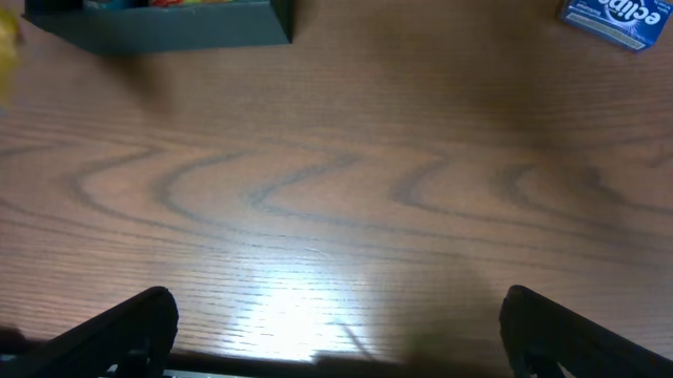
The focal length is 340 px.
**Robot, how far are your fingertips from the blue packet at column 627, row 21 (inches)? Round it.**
It's 14in.

